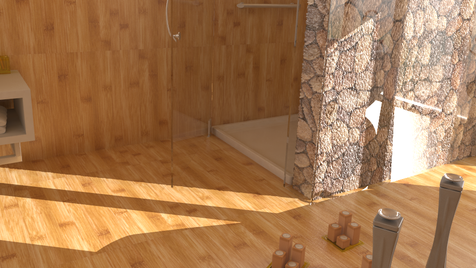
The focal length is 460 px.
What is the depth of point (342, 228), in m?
2.046
